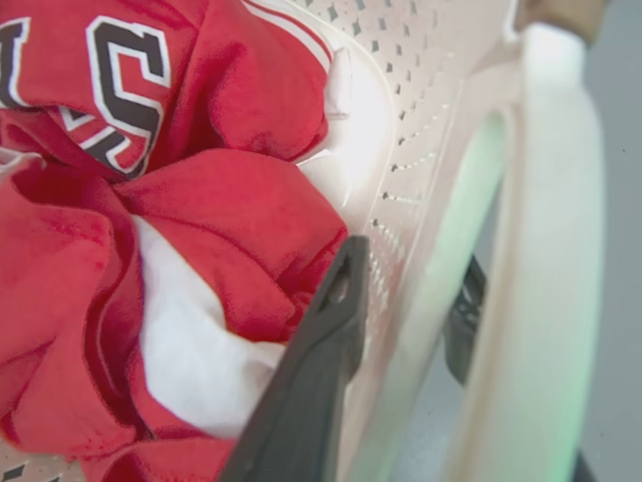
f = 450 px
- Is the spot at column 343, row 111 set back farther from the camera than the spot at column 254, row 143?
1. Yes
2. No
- 1
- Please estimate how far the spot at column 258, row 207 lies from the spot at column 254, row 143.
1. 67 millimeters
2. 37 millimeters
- 2
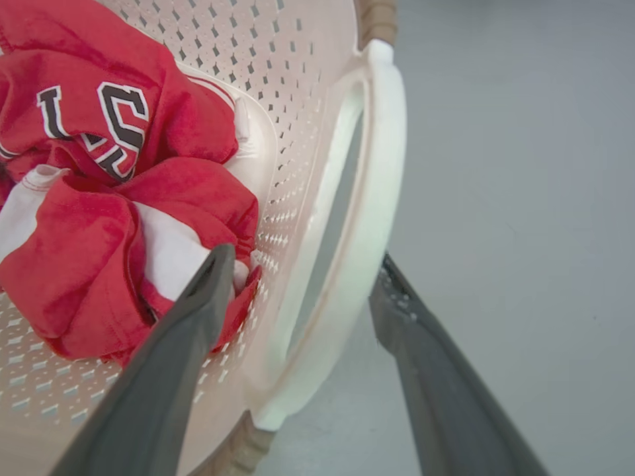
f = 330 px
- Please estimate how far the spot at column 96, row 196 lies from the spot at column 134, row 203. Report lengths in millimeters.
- 18 millimeters
